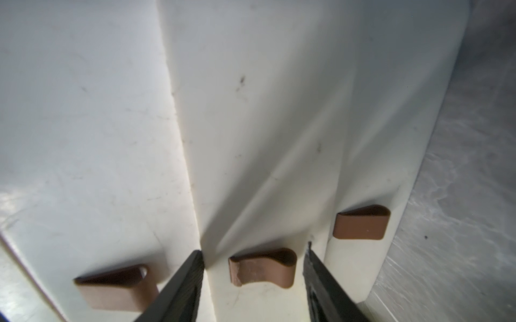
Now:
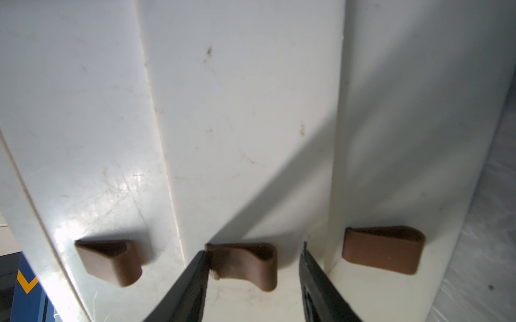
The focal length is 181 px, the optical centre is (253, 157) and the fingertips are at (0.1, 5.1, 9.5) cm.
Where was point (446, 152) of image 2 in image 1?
[407, 150]
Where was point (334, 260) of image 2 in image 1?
[327, 240]
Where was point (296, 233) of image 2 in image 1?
[305, 231]
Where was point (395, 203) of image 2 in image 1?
[371, 189]
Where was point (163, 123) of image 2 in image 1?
[191, 153]
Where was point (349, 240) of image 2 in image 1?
[339, 222]
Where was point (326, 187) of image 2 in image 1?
[333, 191]
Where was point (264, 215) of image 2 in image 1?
[283, 221]
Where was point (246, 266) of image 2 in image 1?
[267, 271]
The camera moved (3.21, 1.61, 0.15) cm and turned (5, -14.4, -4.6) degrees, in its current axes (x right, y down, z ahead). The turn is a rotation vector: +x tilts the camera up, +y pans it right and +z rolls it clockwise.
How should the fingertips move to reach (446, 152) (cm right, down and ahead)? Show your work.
In image 1: (407, 150)
Lens distortion: small
Corrected for the turn = (407, 150) rotated by (-5, 14.4, 4.6) degrees = (510, 185)
Parallax in x = 510 − 446 = 64 px
Pixels from centre = 510 − 253 = 257 px
Depth = (focal length × move right − pixels from centre × move ahead) ÷ parallax = (181 × 3.21 − 257 × 0.15) ÷ 64 = (581.01 − 38.55) ÷ 64 = 542.46 ÷ 64 = 8.5 cm
Right of the camera = (x − centre x) × depth ÷ focal length = (446 − 253) × 8.5 ÷ 181 = 9.1 cm
Down from the camera = (y − centre y) × depth ÷ focal length = (152 − 157) × 8.5 ÷ 181 = -0.2 cm
Offset = (right, down, depth) − fingertips = (9.1, -0.2, 8.5) − (0.1, 5.1, 9.5) = (9.0, -5.3, -1.0) cm
Between the fingers? no
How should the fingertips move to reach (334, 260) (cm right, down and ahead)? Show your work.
In image 1: (327, 240)
Lens distortion: small
Corrected for the turn = (327, 240) rotated by (-5, 14.4, 4.6) degrees = (384, 284)
Parallax in x = 384 − 334 = 50 px
Pixels from centre = 384 − 253 = 131 px
Depth = (focal length × move right − pixels from centre × move ahead) ÷ parallax = (181 × 3.21 − 131 × 0.15) ÷ 50 = (581.01 − 19.65) ÷ 50 = 561.36 ÷ 50 = 11.2 cm
Right of the camera ≈ 5.1 cm
Down from the camera ≈ 6.0 cm
Offset = (right, down, depth) − fingertips = (5.1, 6.0, 11.2) − (0.1, 5.1, 9.5) = (5.0, 0.9, 1.7) cm
Between the fingers? no
